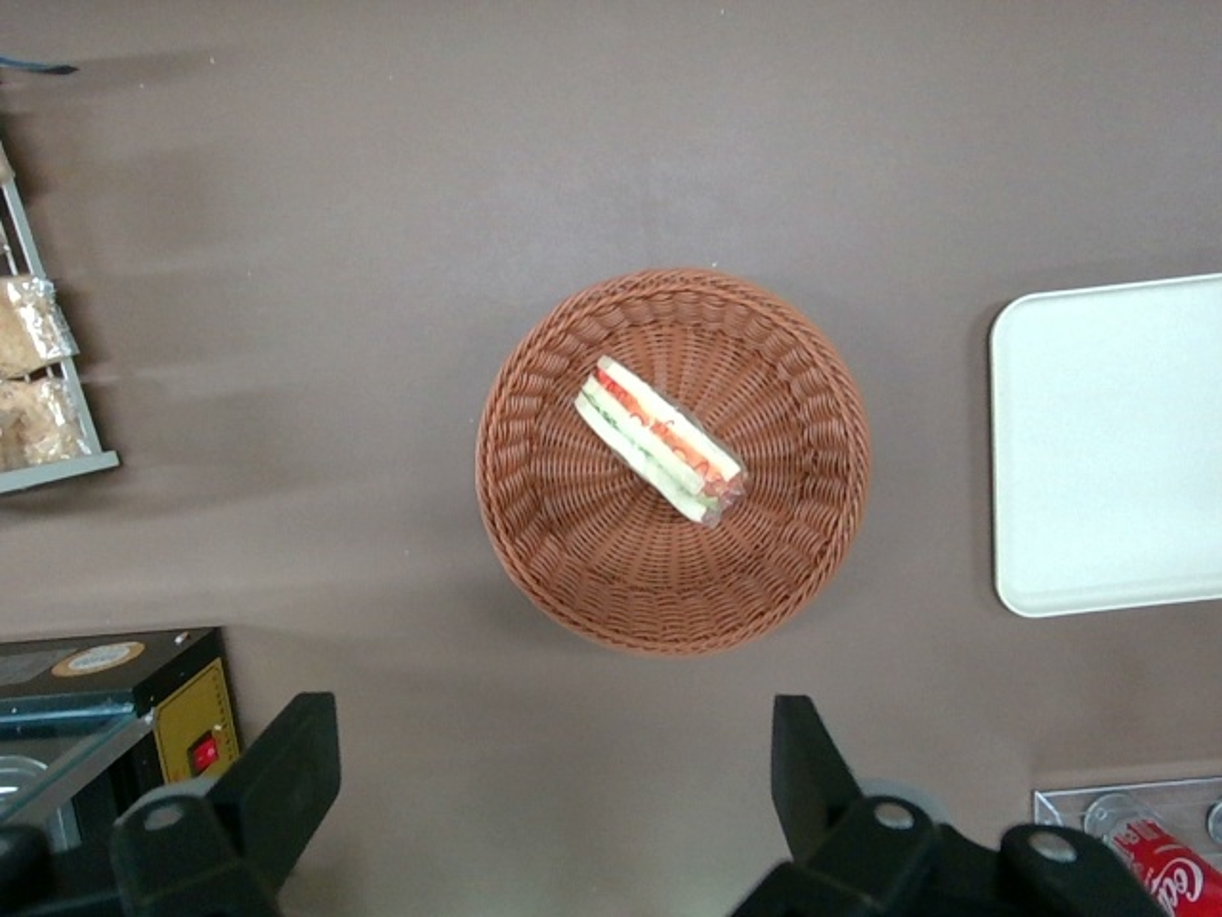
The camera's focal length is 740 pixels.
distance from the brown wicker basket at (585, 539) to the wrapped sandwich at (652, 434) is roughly 0.134 m
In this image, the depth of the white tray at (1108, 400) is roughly 0.592 m.
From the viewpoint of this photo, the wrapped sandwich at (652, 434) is 0.515 m away.
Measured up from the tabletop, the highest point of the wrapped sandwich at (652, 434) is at 0.133 m.
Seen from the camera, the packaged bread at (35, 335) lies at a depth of 0.558 m.
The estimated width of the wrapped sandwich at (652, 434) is 0.052 m.
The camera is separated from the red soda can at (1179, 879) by 0.572 m.
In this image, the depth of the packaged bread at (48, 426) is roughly 0.573 m.
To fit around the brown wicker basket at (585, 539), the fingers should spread 0.290 m.
